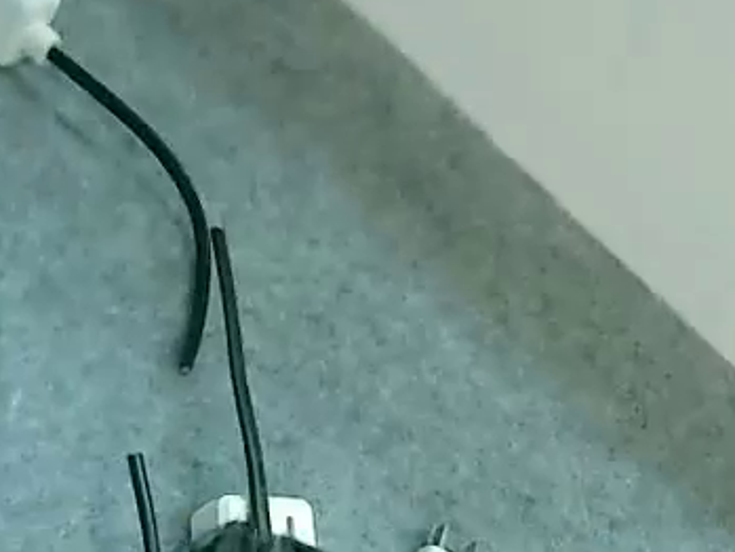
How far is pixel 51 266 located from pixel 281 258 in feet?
0.266

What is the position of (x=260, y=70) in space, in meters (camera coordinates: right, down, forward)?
(-0.041, -0.078, 0.370)

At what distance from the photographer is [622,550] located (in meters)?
0.352

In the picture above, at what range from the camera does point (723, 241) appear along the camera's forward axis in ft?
1.416

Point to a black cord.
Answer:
(239, 380)

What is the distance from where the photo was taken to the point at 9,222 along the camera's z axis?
277 millimetres

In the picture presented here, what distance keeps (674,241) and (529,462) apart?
0.149 m

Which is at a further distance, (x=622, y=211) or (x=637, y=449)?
(x=622, y=211)

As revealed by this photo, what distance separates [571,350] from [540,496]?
0.074 metres

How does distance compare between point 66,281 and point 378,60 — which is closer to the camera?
point 66,281

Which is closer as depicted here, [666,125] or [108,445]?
[108,445]

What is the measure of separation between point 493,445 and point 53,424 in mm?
159

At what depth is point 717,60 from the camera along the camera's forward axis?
392mm

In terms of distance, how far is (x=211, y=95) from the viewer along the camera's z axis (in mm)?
349

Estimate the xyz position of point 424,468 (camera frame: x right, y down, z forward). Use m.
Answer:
(0.019, 0.065, 0.318)

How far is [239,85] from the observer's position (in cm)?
36.0

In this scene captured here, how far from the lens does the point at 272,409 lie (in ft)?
0.971

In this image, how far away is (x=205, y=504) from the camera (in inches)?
10.49
